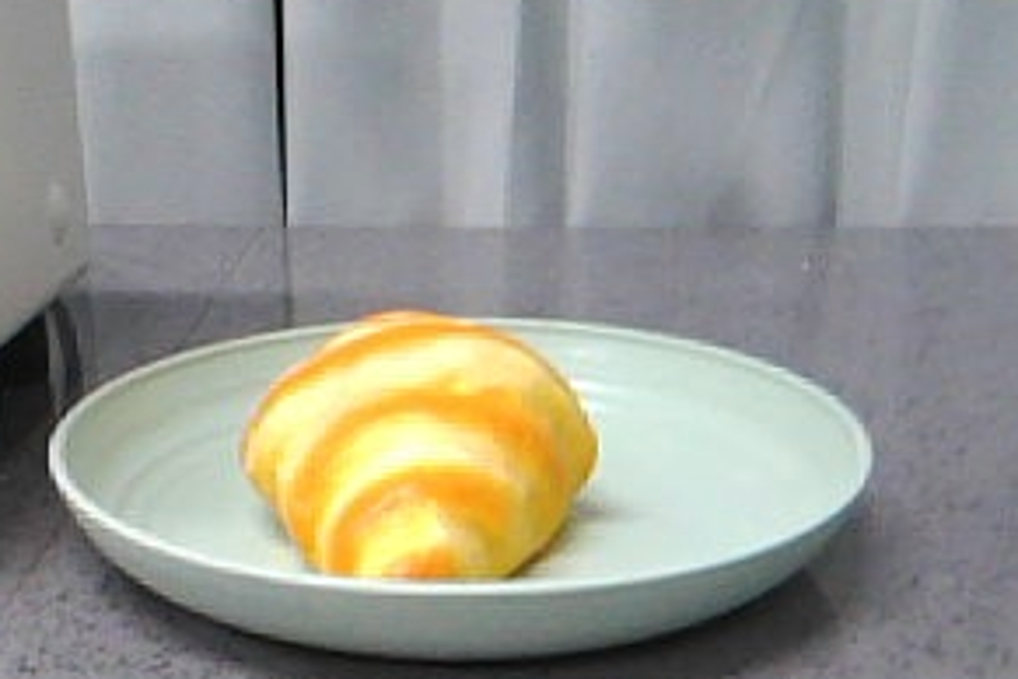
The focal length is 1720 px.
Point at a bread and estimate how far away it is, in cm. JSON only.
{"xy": [425, 446], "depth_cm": 37.7}
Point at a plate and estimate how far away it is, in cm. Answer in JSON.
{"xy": [736, 463], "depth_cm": 44.8}
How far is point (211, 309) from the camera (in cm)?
63.6
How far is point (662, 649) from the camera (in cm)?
37.1
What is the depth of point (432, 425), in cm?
38.2
